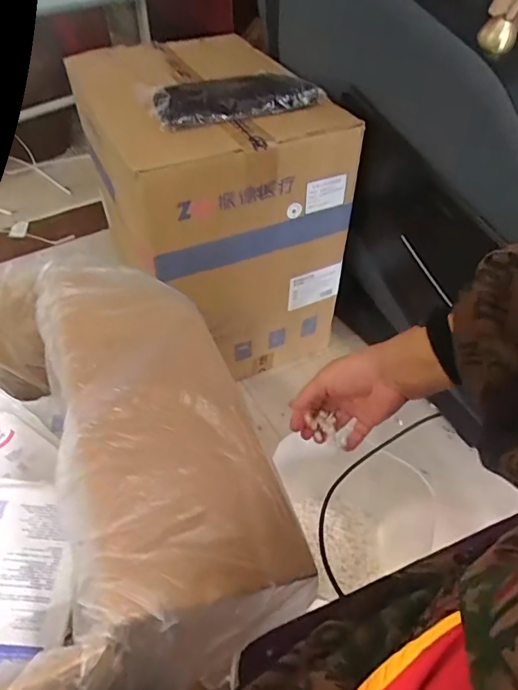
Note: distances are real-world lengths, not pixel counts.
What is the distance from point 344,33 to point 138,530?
1029 mm

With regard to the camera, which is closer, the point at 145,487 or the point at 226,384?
the point at 145,487

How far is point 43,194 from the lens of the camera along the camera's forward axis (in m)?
1.92

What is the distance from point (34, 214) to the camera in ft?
6.12

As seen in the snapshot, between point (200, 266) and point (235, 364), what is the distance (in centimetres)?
31.7

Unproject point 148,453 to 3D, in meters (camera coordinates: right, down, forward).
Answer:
(-0.097, 0.095, 0.428)

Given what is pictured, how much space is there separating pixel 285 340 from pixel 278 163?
45.8 centimetres

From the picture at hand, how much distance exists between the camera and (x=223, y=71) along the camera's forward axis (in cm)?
121.3

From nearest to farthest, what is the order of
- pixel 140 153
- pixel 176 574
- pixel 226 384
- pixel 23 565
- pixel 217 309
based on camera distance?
1. pixel 176 574
2. pixel 23 565
3. pixel 226 384
4. pixel 140 153
5. pixel 217 309

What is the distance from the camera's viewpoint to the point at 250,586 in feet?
1.31

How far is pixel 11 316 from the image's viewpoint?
1.911 feet

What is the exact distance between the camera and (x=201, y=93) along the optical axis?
0.86 metres

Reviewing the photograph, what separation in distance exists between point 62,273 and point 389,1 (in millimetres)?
698

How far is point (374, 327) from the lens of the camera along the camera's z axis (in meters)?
1.37

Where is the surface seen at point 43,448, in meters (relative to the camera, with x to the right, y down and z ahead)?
(-0.259, 0.124, 0.587)

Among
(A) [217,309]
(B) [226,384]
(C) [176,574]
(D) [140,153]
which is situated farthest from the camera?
(A) [217,309]

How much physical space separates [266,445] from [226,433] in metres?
0.61

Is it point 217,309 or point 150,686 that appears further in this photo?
point 217,309

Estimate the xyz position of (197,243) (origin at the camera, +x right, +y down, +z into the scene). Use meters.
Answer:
(-0.107, -0.178, 0.853)

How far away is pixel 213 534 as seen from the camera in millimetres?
398

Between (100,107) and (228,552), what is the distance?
2.766 feet

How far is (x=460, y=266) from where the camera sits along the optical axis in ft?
3.12

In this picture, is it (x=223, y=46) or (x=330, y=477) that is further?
(x=223, y=46)
